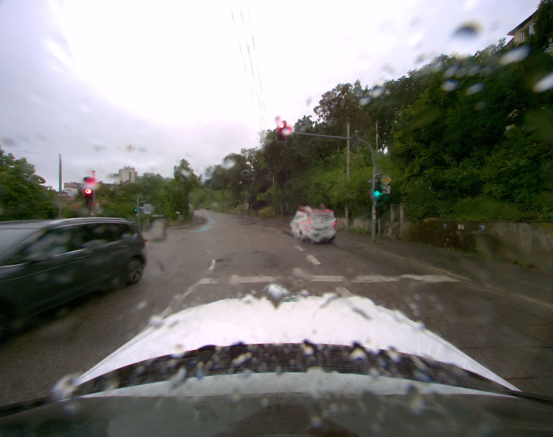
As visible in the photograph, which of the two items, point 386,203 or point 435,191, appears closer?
point 435,191

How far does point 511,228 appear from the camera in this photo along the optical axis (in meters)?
6.21

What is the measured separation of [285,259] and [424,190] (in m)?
7.60

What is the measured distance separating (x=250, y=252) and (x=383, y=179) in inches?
307

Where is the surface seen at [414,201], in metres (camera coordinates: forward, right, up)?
(10.60, 6.87, 0.80)

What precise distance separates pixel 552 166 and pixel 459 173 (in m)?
2.90

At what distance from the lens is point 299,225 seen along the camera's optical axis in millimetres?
13017

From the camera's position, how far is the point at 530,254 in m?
5.77

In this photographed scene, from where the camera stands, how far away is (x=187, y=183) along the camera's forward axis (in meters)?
38.5

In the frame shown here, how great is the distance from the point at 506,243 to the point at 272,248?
26.9 ft

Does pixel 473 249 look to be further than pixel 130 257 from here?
Yes

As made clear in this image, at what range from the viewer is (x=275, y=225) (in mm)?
28374

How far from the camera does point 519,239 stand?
6.02m

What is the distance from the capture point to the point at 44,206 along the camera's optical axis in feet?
75.4

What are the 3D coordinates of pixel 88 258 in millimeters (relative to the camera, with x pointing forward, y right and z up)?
(3804, -3539, -750)

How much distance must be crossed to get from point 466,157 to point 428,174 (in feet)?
5.42

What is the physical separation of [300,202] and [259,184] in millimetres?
28123

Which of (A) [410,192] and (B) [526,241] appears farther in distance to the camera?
(A) [410,192]

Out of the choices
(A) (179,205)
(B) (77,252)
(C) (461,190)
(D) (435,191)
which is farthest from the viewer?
(A) (179,205)

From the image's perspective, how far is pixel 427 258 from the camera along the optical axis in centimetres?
712

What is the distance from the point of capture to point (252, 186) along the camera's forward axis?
181ft

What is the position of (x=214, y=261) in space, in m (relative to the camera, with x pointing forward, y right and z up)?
(7.61, -2.43, -1.61)

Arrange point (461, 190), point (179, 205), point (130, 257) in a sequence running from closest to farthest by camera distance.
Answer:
point (130, 257) → point (461, 190) → point (179, 205)
